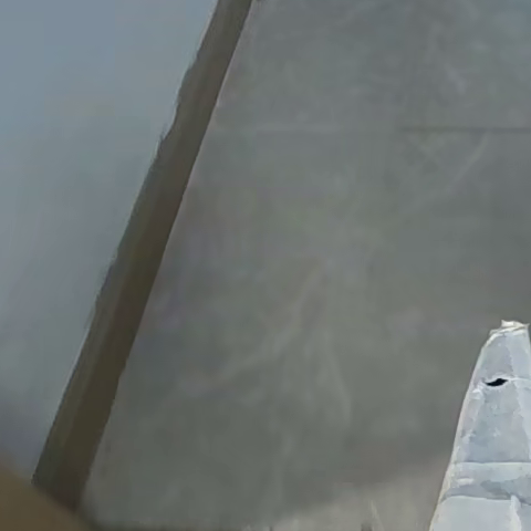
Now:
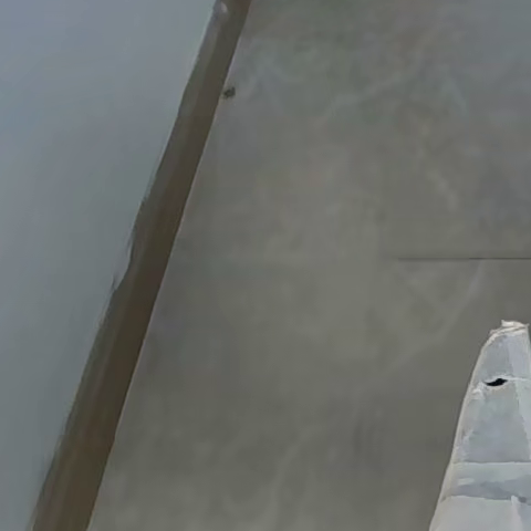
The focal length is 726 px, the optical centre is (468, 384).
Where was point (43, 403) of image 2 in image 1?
[107, 215]
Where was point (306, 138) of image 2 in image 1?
[332, 33]
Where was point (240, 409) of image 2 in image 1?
[271, 244]
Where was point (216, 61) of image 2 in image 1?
out of view
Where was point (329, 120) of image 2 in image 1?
[352, 18]
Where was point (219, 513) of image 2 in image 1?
[253, 322]
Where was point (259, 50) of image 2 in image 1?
out of view
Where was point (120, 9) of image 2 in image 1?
out of view
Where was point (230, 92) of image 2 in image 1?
out of view
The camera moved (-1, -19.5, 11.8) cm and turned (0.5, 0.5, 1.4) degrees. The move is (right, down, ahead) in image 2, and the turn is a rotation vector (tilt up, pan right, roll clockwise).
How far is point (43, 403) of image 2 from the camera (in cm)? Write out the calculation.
Same point in image 1: (107, 215)
Lens distortion: small
Without the rotation = (107, 215) rotated by (-0.5, -0.5, -1.4) degrees = (96, 230)
Shift in y = 230 − 403 = -173 px
Pixels from centre = 230 − 384 = -154 px
Depth = (focal length × move down − pixels from centre × move ahead) / shift = (726 × (-19.5) − (-154) × 11.8) / (-173) = (-14157 − (-1817.2)) / (-173) = -12339.8 / (-173) = 71.3 cm
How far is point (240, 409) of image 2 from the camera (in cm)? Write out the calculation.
Same point in image 1: (271, 244)
Lens distortion: small
Without the rotation = (271, 244) rotated by (-0.5, -0.5, -1.4) degrees = (261, 255)
Shift in y = 255 − 409 = -154 px
Pixels from centre = 255 − 384 = -129 px
Depth = (focal length × move down − pixels from centre × move ahead) / shift = (726 × (-19.5) − (-129) × 11.8) / (-154) = (-14157 − (-1522.2)) / (-154) = -12634.8 / (-154) = 82.0 cm
